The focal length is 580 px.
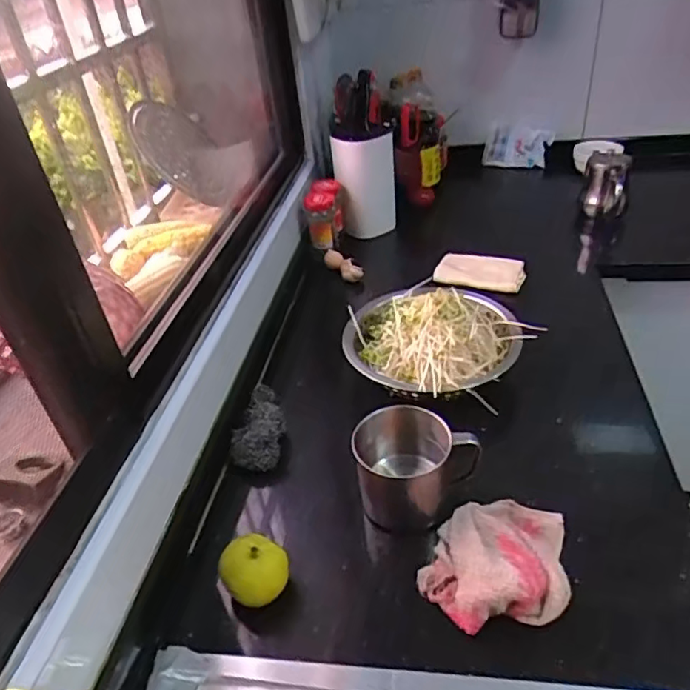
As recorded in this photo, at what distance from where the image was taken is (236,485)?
0.787 m

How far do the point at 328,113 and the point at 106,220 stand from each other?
69.5 centimetres

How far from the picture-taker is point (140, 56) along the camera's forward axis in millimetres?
1165

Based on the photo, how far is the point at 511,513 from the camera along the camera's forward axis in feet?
2.200

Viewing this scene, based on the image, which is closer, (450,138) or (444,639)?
(444,639)

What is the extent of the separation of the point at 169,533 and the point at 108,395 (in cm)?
20.7

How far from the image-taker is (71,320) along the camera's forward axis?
529 mm

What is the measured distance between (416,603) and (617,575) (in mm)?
219

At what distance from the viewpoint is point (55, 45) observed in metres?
0.926

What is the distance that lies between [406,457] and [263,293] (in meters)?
0.401

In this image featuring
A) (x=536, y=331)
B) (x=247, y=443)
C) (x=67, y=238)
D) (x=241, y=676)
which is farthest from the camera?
(x=536, y=331)

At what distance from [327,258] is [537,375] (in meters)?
0.574

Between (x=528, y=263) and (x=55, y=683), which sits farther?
(x=528, y=263)

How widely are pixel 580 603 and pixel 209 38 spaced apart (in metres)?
1.224

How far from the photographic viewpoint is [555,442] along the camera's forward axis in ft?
2.714

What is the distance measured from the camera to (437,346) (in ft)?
2.699

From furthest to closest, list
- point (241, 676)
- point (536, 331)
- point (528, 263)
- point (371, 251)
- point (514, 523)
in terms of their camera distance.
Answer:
point (371, 251) → point (528, 263) → point (536, 331) → point (514, 523) → point (241, 676)

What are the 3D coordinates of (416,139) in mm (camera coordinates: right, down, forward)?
(190, -546, 1536)

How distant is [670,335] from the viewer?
1.296 meters

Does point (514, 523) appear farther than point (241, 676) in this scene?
Yes

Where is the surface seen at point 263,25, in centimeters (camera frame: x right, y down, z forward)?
(-16.3, -64.1, 116.0)

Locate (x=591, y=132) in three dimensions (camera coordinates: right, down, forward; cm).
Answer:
(67.5, -58.2, 158.0)

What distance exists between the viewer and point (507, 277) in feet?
3.751
